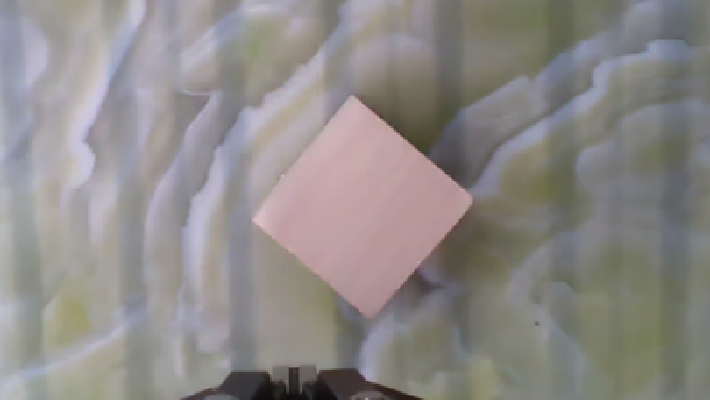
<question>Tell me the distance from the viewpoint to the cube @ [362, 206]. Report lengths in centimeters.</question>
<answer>24.7 cm</answer>
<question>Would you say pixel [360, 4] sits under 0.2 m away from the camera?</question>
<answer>no</answer>
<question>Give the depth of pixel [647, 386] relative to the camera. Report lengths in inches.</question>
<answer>12.1 in</answer>
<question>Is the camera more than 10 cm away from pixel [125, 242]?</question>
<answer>yes</answer>
